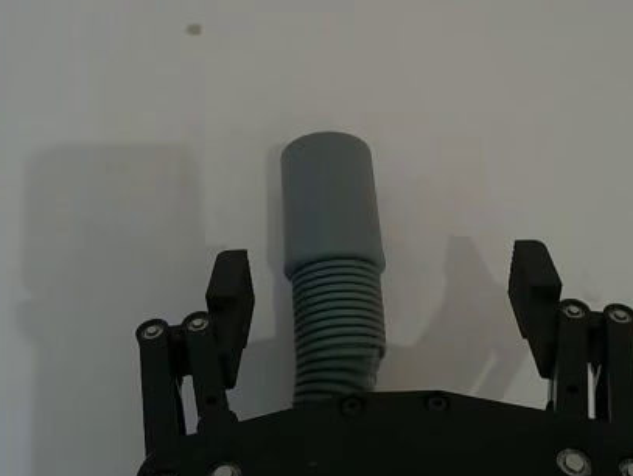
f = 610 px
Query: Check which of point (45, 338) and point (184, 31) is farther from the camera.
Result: point (184, 31)
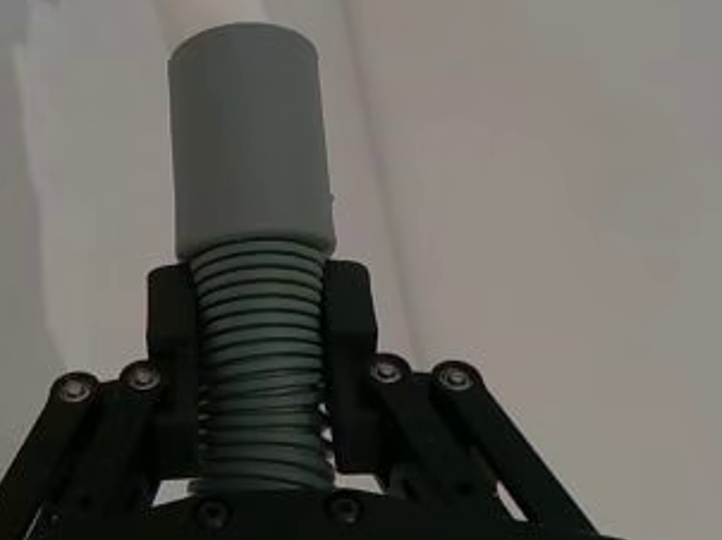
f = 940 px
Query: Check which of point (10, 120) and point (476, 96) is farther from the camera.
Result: point (476, 96)
